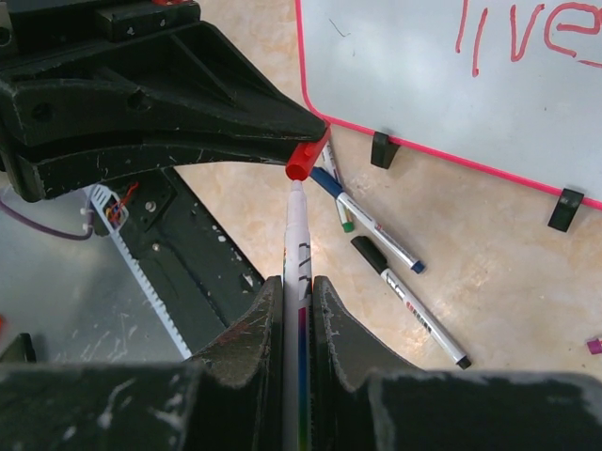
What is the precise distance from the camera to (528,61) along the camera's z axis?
251 millimetres

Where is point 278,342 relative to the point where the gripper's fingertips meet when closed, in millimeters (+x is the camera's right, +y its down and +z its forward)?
(-5, 3, -64)

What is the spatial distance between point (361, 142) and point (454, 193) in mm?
104

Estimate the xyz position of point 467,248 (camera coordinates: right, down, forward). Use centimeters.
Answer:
(13.6, 1.9, 32.6)

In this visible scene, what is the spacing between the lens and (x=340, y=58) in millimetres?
345

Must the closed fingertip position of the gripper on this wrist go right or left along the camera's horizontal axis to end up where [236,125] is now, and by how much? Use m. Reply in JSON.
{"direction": "left", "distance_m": 0.028}

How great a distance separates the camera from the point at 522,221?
310mm

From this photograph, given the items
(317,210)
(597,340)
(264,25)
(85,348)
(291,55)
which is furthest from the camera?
(85,348)

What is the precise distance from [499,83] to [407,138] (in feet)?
0.289

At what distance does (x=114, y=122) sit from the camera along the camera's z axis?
158 mm

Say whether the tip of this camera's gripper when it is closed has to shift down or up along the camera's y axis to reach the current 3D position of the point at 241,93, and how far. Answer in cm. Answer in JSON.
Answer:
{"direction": "up", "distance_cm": 8.3}

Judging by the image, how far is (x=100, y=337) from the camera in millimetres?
531

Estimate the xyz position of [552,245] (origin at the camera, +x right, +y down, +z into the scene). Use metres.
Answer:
(0.188, 0.015, 0.296)

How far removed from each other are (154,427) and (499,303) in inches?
12.77

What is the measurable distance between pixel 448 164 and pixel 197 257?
292 millimetres

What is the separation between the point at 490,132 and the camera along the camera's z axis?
0.291 m

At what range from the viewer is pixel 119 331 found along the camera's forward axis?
1.686 feet

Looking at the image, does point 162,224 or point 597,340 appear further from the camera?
point 162,224

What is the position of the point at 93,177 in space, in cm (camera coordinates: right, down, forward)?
(-8.7, -2.0, 17.4)

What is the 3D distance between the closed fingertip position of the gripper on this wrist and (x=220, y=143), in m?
0.078

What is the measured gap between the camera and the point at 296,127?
0.597 ft

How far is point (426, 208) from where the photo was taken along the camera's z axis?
35.0cm

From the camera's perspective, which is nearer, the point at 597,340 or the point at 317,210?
the point at 597,340

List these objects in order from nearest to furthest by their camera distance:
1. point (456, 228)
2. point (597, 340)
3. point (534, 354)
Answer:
1. point (597, 340)
2. point (534, 354)
3. point (456, 228)

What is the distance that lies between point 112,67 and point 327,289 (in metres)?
0.125

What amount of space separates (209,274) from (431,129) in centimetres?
28.2

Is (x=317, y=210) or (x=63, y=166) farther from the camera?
(x=317, y=210)
